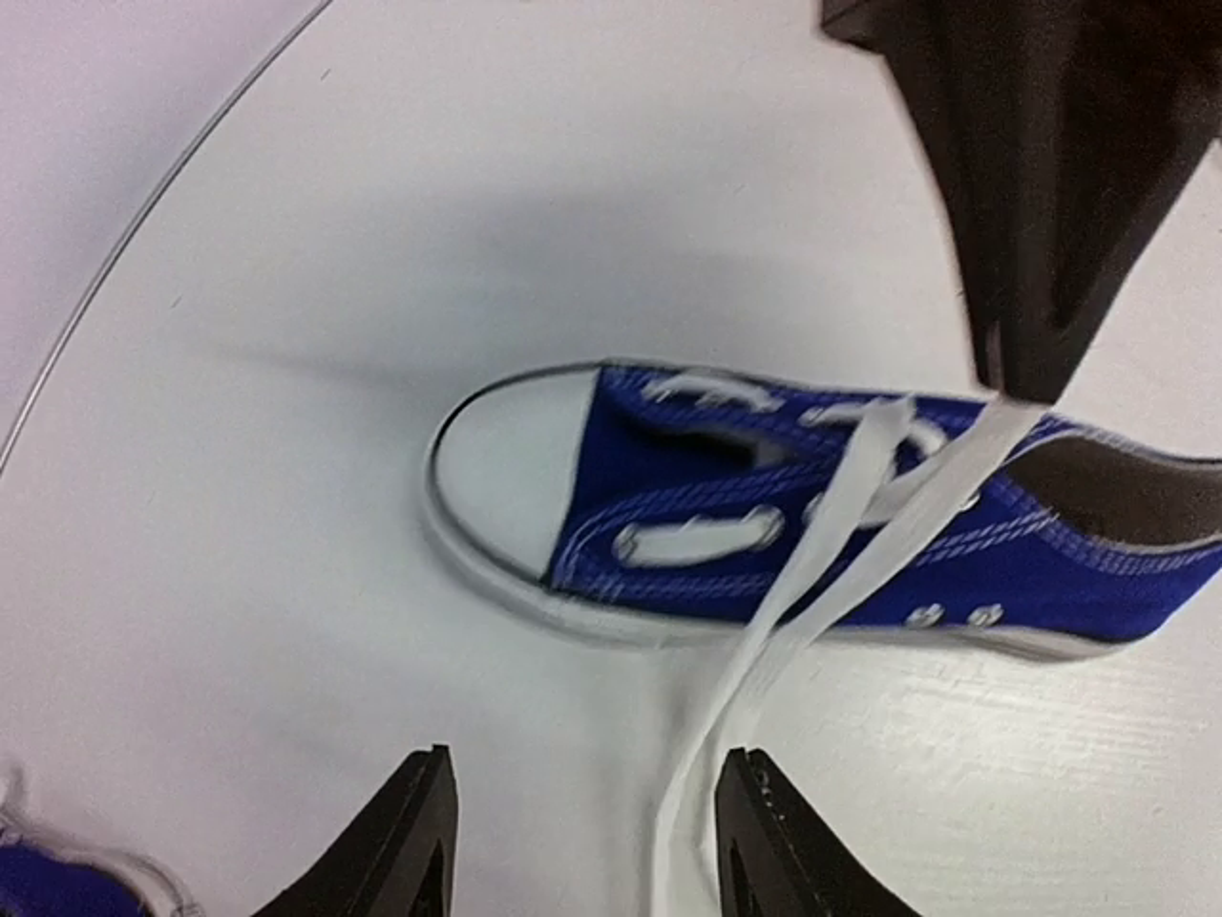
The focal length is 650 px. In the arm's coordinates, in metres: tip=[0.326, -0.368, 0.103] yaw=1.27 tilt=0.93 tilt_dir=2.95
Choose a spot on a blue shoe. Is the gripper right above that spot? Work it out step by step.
Blue shoe: at (631, 501)
Where the gripper would land: (647, 764)
Offset right in the picture ~ 0.002 m
Offset up in the picture ~ 0.068 m
Picture right, in the arm's axes = (cos(yaw), sin(yaw)) = (cos(1.27), sin(1.27)) = (0.296, 0.955)
Picture up, in the arm's axes = (-sin(yaw), cos(yaw)) = (-0.955, 0.296)
Move = offset right * picture right + offset up * picture up = 0.002 * (0.296, 0.955) + 0.068 * (-0.955, 0.296) = (-0.064, 0.022) m
Goal = tip + move = (0.326, -0.368) + (-0.064, 0.022) = (0.262, -0.346) m
Distance to move = sqrt((-0.064)**2 + 0.022**2) = 0.068 m
Lined up (within 0.02 m)? 0.068 >= 0.02, so no
